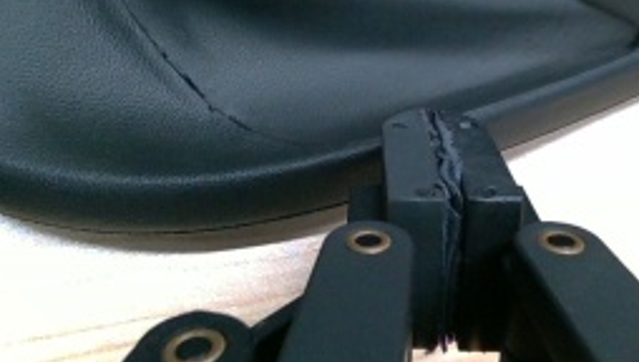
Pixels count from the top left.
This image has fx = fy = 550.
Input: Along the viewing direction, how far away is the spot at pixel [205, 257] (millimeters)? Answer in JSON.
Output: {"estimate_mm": 123}
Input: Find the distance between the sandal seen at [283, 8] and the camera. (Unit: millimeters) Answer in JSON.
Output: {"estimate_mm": 117}
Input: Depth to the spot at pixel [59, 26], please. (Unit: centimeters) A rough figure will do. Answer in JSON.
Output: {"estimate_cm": 11}
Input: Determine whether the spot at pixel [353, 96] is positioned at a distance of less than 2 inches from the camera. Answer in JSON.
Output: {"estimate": false}
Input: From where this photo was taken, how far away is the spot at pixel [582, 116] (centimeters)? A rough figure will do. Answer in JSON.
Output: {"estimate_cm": 14}
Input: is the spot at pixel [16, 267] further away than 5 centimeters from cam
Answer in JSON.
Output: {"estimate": true}
